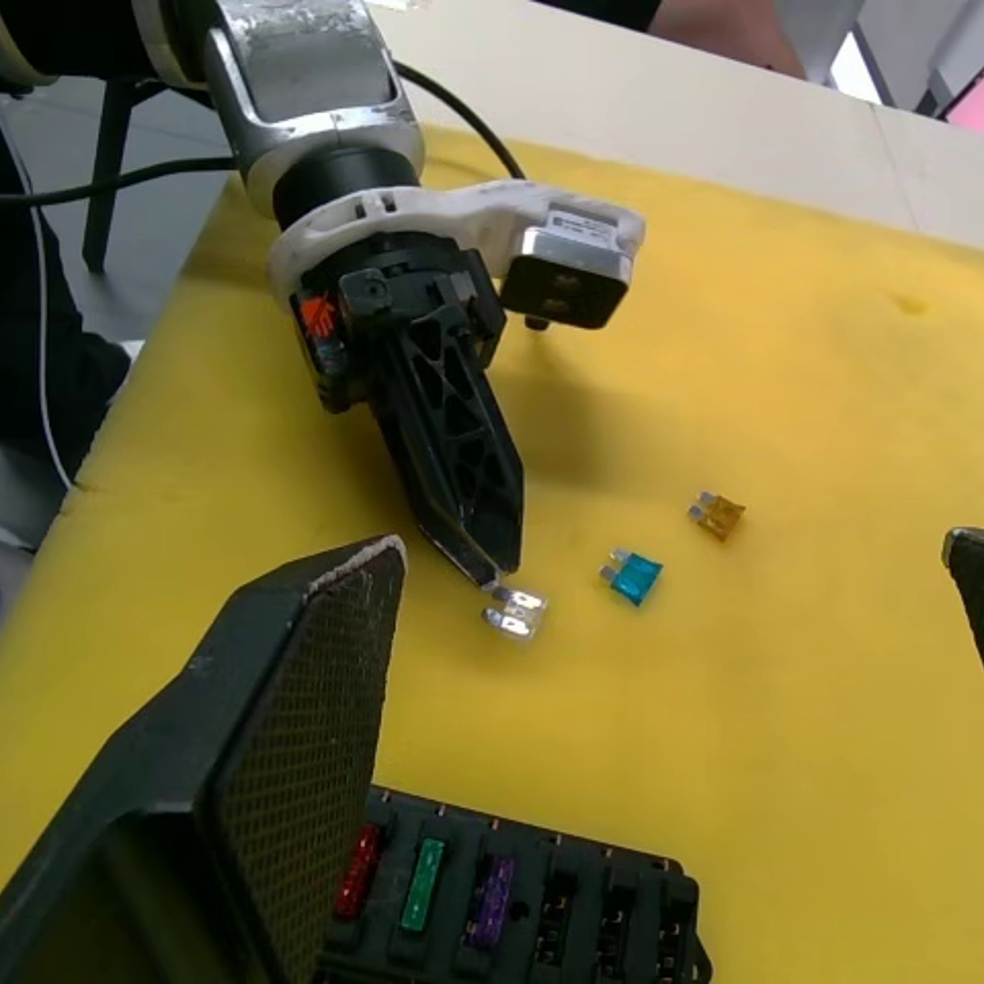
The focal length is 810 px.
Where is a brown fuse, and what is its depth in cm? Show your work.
Position in the image: (718, 515)
Edge pixels: (695, 498), (735, 526)
Span in pixels = sqrt((735 - 695)^2 + (526 - 498)^2) = 49 px
Physical span ≈ 1.9 cm
Depth = focal length * physical span / span in pixels = 810 * 1.9 / 49 = 31.4 cm
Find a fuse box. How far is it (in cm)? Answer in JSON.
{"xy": [536, 903], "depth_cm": 19.0}
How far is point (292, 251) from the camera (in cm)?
23.4
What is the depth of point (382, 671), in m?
0.10
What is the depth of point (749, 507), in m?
0.32
